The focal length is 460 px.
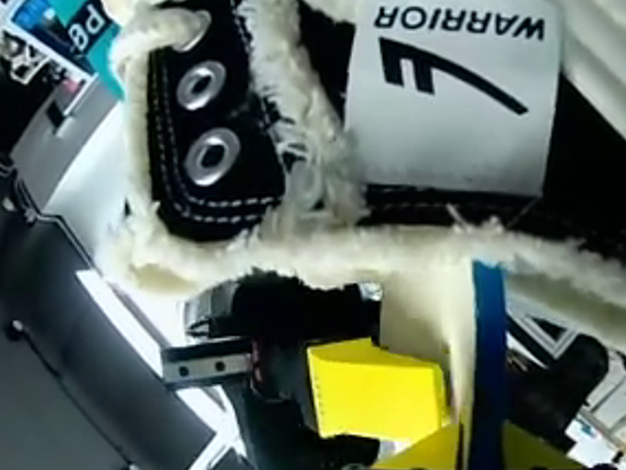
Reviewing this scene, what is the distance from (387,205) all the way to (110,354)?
341.8 cm

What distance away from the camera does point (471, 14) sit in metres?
0.066

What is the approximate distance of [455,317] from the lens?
0.327ft

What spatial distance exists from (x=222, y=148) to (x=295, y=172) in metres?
0.018

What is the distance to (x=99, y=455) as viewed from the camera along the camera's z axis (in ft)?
9.055

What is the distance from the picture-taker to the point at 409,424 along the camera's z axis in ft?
0.385

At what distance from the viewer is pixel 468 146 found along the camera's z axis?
0.229 feet

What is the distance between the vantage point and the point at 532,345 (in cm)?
126.2

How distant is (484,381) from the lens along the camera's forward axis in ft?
0.256

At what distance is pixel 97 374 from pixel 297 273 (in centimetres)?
347.1

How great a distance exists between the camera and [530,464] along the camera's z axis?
0.239 ft

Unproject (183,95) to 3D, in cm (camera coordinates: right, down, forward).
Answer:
(-2.9, -2.9, 9.3)

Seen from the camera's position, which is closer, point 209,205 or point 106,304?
point 209,205

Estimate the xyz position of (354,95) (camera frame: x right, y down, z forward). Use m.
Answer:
(0.006, -0.023, 0.075)

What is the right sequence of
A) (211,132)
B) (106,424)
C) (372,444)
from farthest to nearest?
(106,424), (372,444), (211,132)

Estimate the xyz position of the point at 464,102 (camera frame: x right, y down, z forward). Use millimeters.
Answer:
(23, -21, 68)

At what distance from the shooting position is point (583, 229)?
6.3cm

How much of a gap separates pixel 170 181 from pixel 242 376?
11.9cm

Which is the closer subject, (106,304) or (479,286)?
(479,286)

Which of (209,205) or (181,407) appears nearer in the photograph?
(209,205)

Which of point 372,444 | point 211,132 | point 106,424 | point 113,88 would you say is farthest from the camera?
point 106,424

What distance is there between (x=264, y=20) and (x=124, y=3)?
0.272 ft
